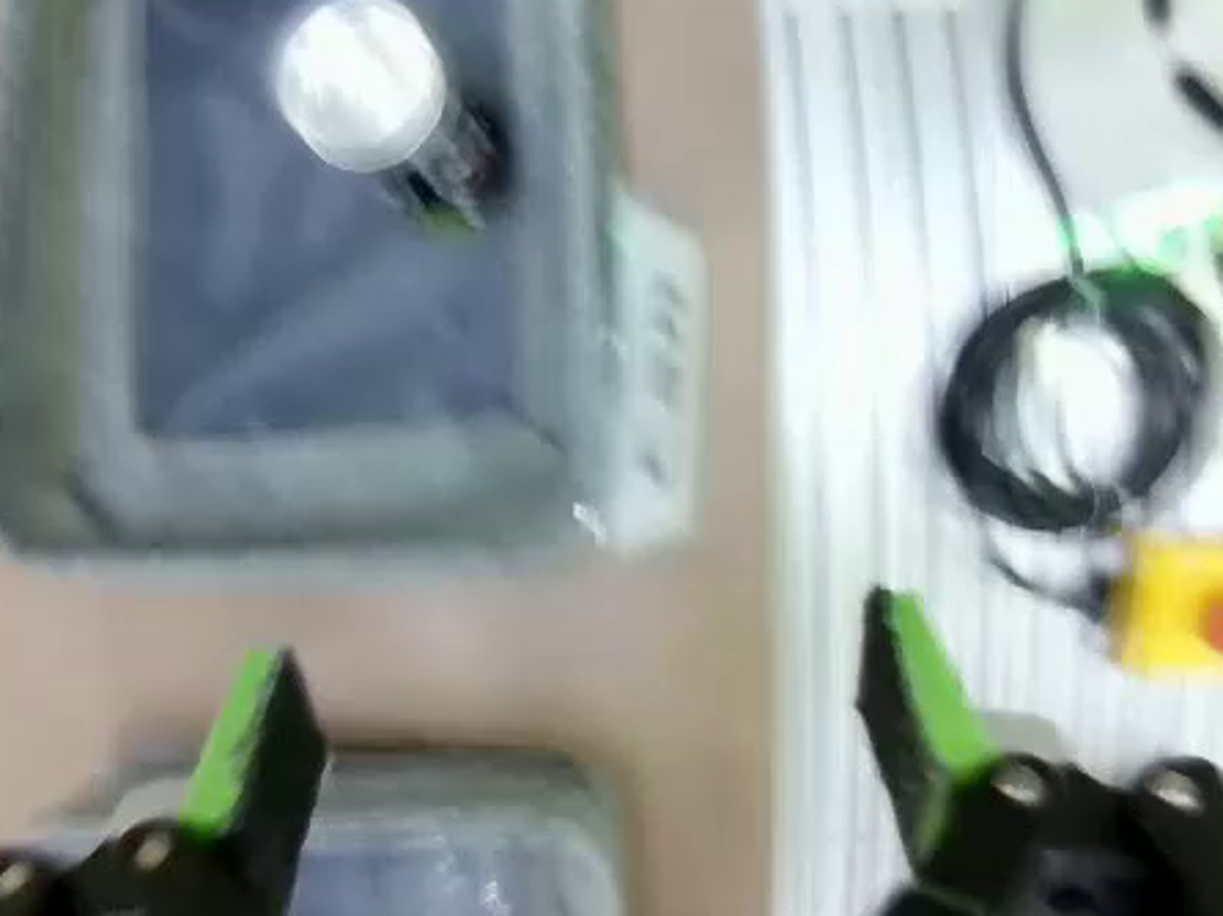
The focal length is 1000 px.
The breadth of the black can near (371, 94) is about 41mm.
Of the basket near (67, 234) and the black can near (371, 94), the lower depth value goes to the black can.
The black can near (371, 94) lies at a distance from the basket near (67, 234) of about 186mm.
